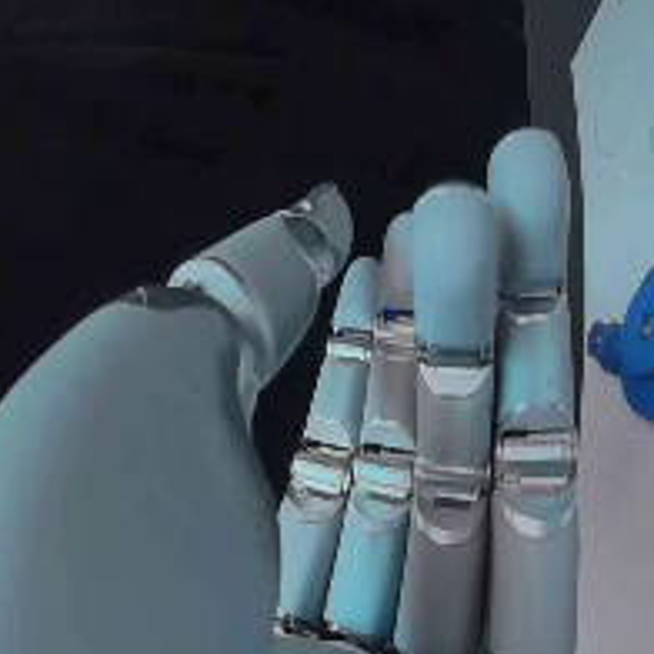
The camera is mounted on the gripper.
As seen in the photo, which lies farther from the camera: pixel (111, 268) or pixel (518, 91)?

pixel (518, 91)

Which is further into the scene, pixel (145, 41) or pixel (121, 215)?

pixel (145, 41)

From the camera, how far is pixel (448, 71), in m?

0.676

Tell me the distance from the viewpoint to pixel (355, 85). Answer in m.

0.667

What is the distance between the camera and pixel (291, 111), in m?

0.651

Give an estimate of the distance between pixel (145, 41) and pixel (291, 111). Answer in m.

0.295

